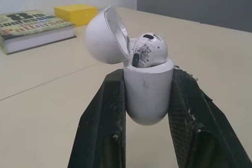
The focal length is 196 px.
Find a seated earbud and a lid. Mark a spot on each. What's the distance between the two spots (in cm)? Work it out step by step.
Seated earbud: at (148, 50), depth ≈ 7.3 cm
Lid: at (102, 36), depth ≈ 7.0 cm
Difference in the image plane ≈ 1.8 cm
Depth difference = 7.3 - 7.0 = 0.3 cm
Distance = sqrt(difference in the image plane^2 + depth difference^2) = sqrt(1.8^2 + 0.3^2) = 1.8 cm
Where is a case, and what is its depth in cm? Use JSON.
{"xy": [145, 98], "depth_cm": 7.5}
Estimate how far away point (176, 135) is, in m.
0.074
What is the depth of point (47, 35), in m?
0.437
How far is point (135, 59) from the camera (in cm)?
7.4
